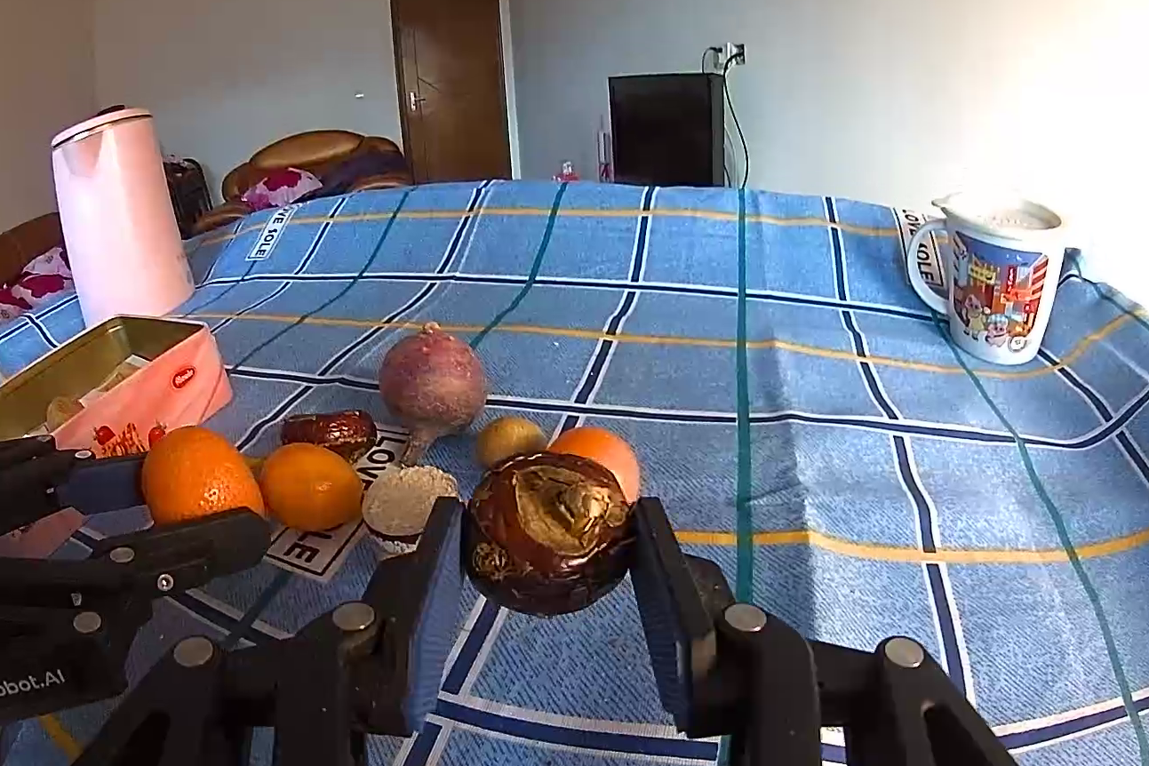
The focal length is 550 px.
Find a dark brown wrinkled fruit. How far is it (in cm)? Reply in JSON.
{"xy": [548, 538], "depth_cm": 10.5}
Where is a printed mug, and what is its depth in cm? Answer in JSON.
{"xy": [998, 331], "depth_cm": 25.7}
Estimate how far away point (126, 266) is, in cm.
40.9
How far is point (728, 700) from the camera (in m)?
0.063
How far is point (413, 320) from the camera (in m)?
0.368
